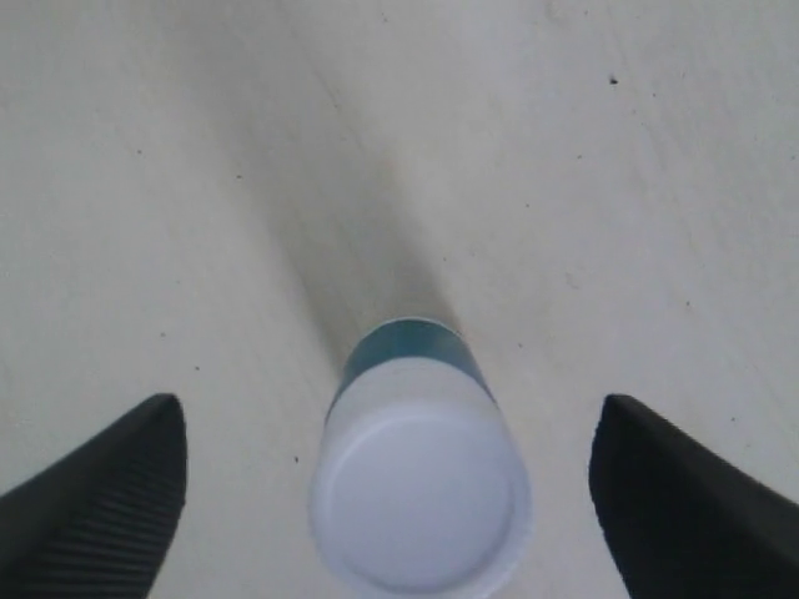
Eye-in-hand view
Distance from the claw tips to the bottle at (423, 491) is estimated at 0.024 m.
